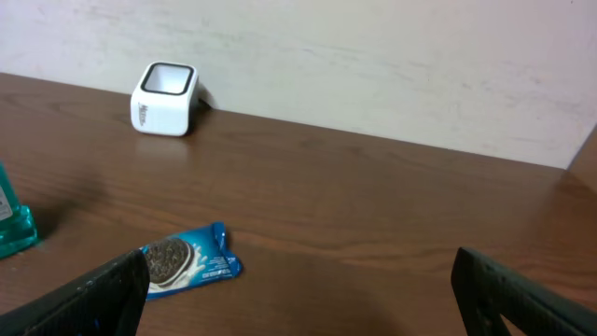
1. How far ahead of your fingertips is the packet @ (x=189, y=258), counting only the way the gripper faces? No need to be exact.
The along-axis distance from the fingertips to the packet @ (x=189, y=258) works out to 128 mm.
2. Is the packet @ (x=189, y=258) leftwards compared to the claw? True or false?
True
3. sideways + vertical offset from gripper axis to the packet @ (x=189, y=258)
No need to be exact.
Aligning the claw with the packet @ (x=189, y=258) in the gripper's own frame takes 90 mm to the left and 105 mm down.
